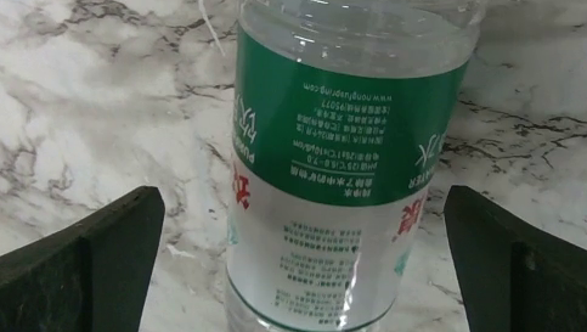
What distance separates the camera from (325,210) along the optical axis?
14.1 centimetres

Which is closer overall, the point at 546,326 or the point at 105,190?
the point at 546,326

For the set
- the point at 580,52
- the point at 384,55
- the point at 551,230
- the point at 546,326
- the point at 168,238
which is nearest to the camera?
the point at 546,326

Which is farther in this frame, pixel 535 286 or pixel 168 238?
pixel 168 238

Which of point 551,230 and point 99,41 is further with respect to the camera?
point 99,41

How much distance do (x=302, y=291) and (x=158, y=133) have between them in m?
0.124

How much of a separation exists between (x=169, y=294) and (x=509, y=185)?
209 millimetres

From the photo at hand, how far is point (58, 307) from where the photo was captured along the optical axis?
0.095 meters

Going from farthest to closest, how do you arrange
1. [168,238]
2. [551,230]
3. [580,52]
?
[168,238], [551,230], [580,52]

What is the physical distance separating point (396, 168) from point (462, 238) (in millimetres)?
24

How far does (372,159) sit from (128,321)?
70mm

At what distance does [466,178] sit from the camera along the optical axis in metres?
0.185

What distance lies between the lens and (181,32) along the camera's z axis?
0.703ft

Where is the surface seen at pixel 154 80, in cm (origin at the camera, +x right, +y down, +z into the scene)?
(-6.1, -3.8, 23.5)

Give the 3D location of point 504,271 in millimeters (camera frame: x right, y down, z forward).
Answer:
(42, 21, 102)

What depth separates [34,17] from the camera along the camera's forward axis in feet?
0.827

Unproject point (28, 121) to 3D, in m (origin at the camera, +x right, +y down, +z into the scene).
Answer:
(-0.145, -0.025, 0.296)

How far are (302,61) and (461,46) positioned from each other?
0.146ft

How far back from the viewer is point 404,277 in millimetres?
222

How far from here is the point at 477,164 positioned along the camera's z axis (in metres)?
0.180

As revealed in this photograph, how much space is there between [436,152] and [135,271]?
0.281ft

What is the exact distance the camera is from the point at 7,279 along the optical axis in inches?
3.44

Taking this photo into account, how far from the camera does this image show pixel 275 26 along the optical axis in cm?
12.6
